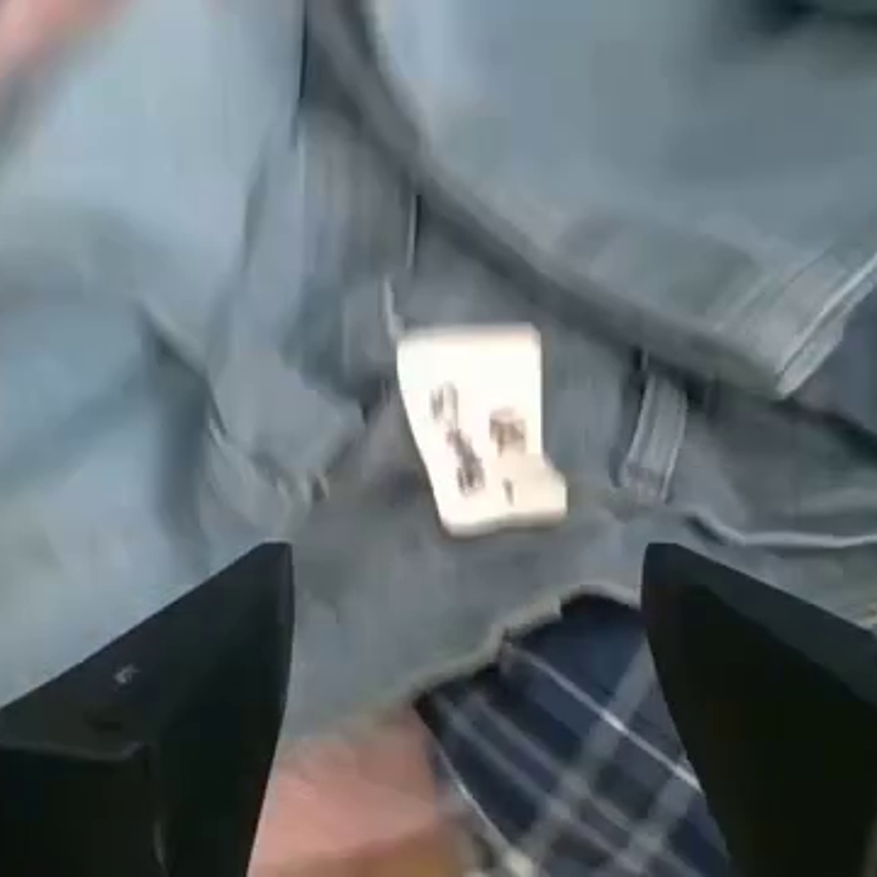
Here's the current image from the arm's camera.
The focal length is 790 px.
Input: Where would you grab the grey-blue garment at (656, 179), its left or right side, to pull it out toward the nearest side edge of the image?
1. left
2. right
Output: 2
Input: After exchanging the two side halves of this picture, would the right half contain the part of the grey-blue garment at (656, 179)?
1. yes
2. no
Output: 2
